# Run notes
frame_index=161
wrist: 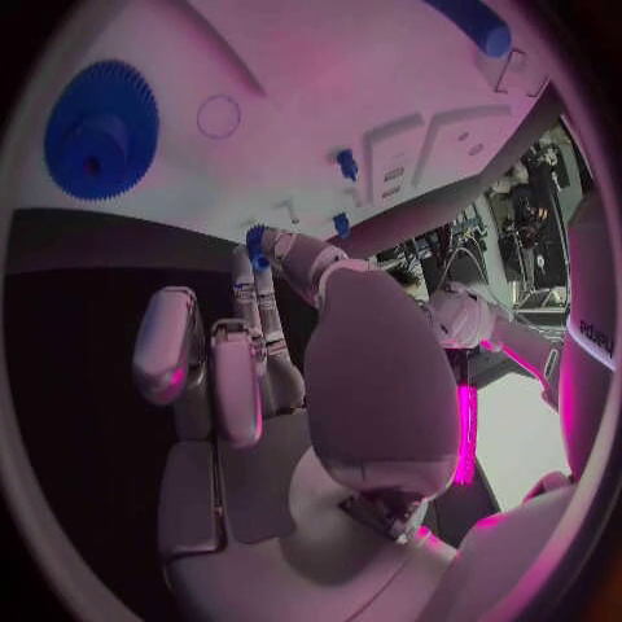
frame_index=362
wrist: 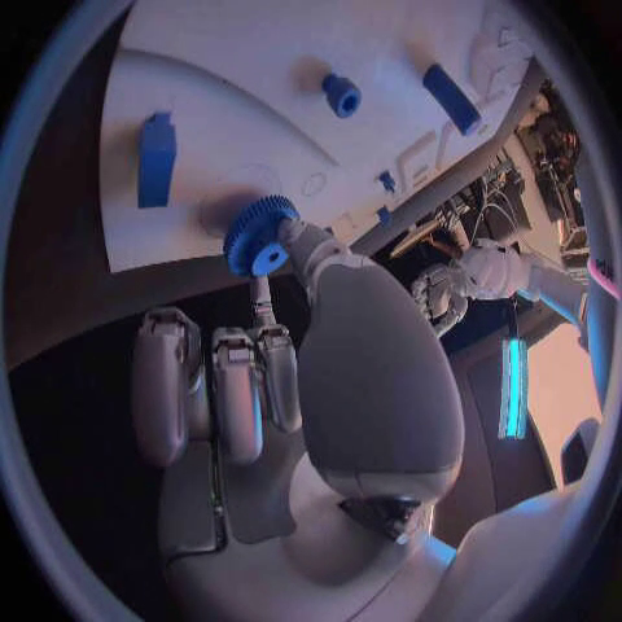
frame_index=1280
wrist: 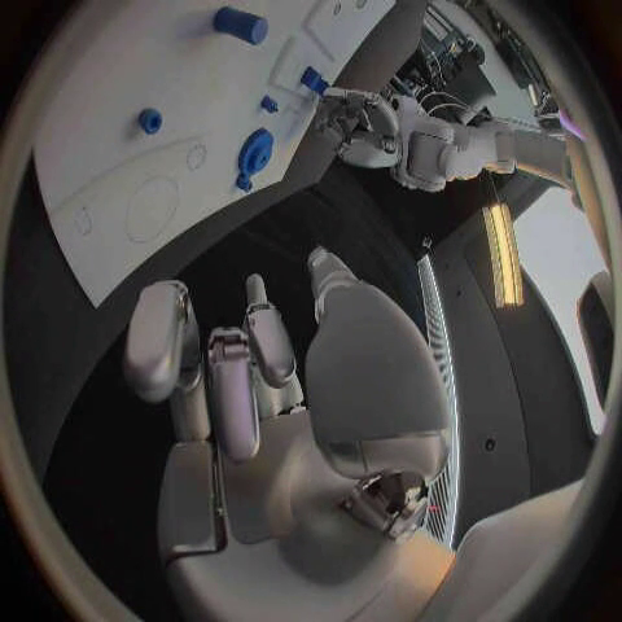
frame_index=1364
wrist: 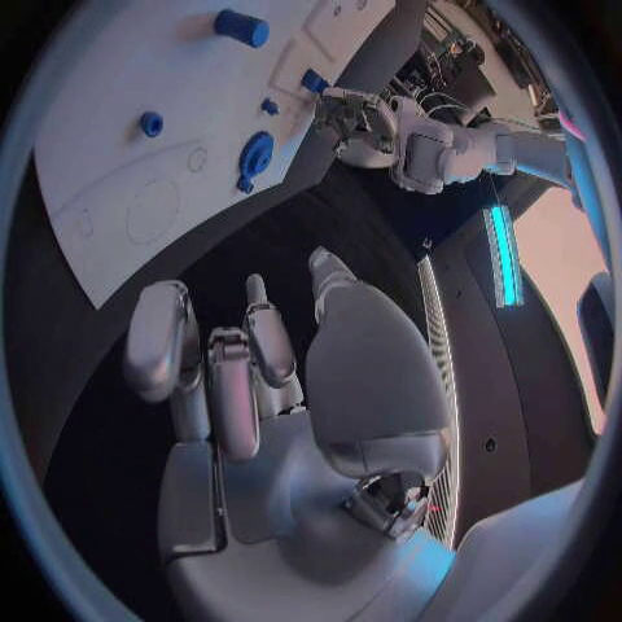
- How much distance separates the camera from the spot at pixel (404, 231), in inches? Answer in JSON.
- {"estimate_in": 89.6}
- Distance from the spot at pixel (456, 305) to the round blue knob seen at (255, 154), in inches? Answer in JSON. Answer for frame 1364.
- {"estimate_in": 91.3}
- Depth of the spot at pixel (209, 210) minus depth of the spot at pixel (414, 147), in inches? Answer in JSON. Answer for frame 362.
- {"estimate_in": -1.4}
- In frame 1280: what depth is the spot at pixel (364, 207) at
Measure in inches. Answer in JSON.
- {"estimate_in": 72.8}
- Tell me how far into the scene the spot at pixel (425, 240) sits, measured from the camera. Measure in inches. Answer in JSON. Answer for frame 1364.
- {"estimate_in": 89.1}
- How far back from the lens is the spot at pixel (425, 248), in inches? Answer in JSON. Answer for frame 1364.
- {"estimate_in": 90.7}
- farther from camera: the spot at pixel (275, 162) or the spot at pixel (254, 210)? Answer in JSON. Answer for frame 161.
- {"estimate": "spot at pixel (254, 210)"}
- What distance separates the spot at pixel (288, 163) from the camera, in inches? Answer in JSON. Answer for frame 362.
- {"estimate_in": 4.0}
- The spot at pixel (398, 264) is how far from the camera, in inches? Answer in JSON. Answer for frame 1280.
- {"estimate_in": 77.0}
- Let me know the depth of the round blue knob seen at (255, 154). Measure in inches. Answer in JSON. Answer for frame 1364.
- {"estimate_in": 7.7}
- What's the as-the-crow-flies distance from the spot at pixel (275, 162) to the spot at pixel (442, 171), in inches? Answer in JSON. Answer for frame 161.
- {"estimate_in": 8.6}
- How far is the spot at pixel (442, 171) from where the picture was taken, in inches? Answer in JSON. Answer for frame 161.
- {"estimate_in": 6.4}
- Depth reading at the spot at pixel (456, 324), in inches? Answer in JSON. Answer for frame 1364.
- {"estimate_in": 59.1}
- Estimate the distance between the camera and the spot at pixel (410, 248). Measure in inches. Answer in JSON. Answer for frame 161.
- {"estimate_in": 48.7}
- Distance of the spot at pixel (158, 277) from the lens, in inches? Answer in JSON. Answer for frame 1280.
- {"estimate_in": 8.0}
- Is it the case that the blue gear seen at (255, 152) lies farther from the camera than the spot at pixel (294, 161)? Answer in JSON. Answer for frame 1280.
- {"estimate": false}
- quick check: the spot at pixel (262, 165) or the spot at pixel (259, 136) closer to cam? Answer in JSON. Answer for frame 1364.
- {"estimate": "spot at pixel (259, 136)"}
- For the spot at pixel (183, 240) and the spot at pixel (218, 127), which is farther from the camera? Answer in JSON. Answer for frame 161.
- {"estimate": "spot at pixel (183, 240)"}
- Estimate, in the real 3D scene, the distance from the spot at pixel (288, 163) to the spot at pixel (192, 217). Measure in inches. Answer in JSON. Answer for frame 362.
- {"estimate_in": 2.7}
